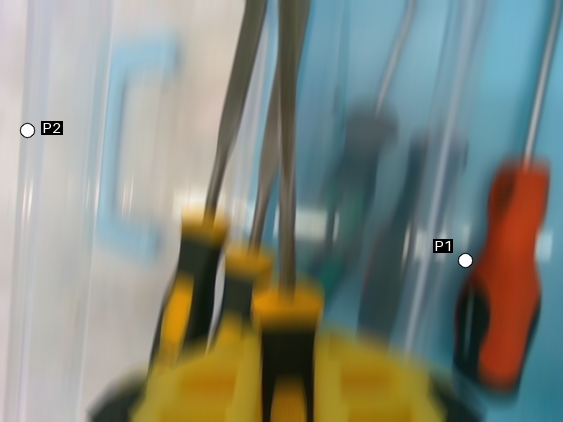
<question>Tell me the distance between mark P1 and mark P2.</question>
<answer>approximately 0.288m</answer>
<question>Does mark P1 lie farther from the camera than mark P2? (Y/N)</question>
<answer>N</answer>
